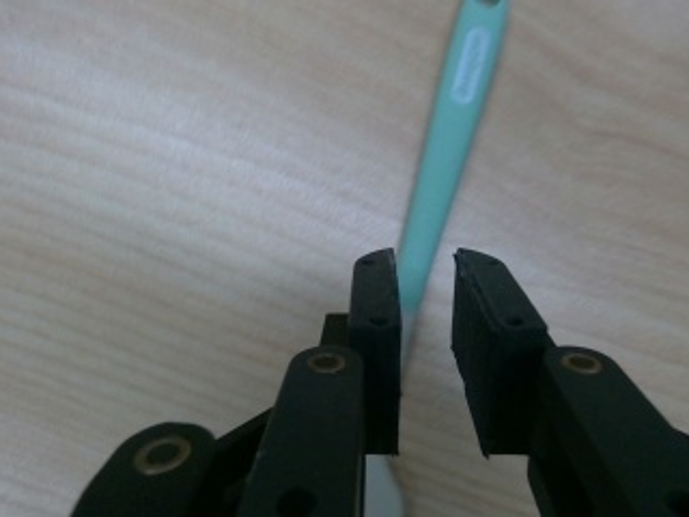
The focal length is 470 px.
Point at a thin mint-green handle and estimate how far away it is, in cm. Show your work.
Pixel: (479, 31)
Edge pixels: (424, 147), (466, 159)
Size in pixels = sqrt((466 - 424)^2 + (159 - 147)^2) = 44 px
True size: about 1.3 cm
Depth = focal length * true size / size in pixels = 470 * 1.3 / 44 = 13.9 cm
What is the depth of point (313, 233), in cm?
13.8
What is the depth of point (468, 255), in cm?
10.0
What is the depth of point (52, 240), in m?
0.131
